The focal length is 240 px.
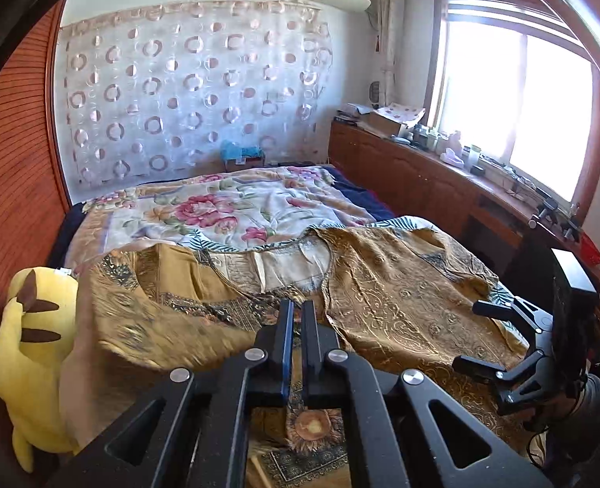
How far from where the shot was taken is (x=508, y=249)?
3.372ft

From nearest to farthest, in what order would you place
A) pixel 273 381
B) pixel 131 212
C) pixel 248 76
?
pixel 273 381
pixel 131 212
pixel 248 76

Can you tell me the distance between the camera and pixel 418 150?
1456mm

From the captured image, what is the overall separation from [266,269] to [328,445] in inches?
9.35

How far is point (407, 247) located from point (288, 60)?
1888 millimetres

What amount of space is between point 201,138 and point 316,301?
5.909ft

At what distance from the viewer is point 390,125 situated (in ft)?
5.287

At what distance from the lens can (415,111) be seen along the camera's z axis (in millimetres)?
1623

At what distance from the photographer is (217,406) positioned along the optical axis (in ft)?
0.151

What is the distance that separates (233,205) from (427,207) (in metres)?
1.198

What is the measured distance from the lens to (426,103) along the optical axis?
1.559 m

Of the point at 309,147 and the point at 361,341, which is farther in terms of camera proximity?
the point at 309,147

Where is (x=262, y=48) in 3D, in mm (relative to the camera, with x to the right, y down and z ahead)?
(-284, -1519, 1414)

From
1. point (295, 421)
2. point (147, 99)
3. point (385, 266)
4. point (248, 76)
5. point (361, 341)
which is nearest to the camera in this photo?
point (295, 421)

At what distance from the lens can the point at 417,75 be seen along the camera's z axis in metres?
1.500

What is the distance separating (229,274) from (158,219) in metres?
0.729

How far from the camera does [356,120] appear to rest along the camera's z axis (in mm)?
1867

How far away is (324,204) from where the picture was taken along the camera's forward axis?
1.104 metres

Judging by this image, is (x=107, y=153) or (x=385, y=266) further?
(x=107, y=153)

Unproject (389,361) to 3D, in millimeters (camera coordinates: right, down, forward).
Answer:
(100, 129, 233)

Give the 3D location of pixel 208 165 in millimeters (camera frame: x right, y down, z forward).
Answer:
(-733, -639, 1794)

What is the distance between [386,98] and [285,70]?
2.972 ft
